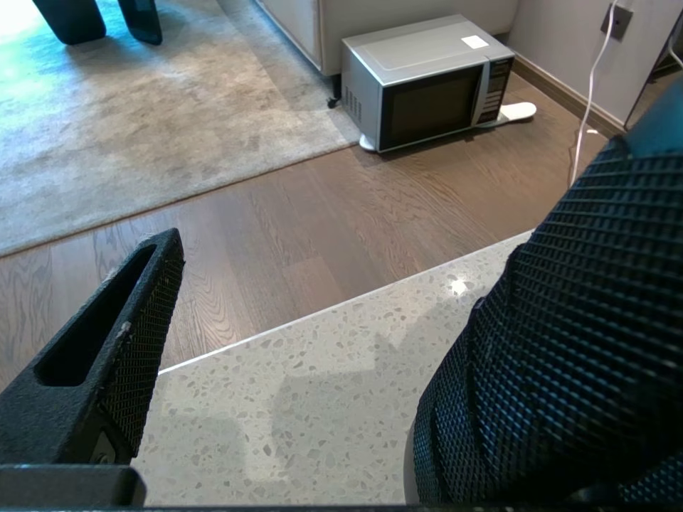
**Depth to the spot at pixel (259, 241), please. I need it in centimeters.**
Maybe 139.7 centimeters.

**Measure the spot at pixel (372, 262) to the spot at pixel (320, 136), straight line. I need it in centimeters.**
My estimate is 61.8 centimeters.

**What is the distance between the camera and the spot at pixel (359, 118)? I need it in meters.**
It's roughly 1.659 meters from the lens.

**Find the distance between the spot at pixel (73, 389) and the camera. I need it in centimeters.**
Roughly 6.3 centimeters from the viewpoint.

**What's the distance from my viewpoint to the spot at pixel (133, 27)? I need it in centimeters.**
Looks like 214.7 centimeters.

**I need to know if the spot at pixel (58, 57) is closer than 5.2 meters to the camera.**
yes

